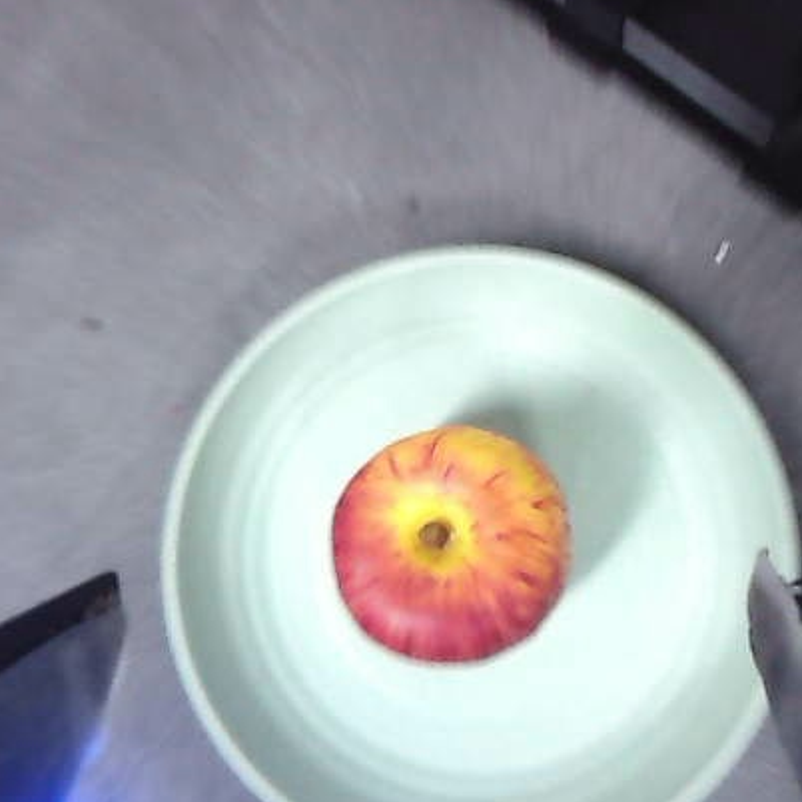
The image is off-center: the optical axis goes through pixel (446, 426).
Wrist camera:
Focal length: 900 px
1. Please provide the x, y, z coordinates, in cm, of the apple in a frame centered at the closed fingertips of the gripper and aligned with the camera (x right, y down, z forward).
0.1, 0.0, 10.8
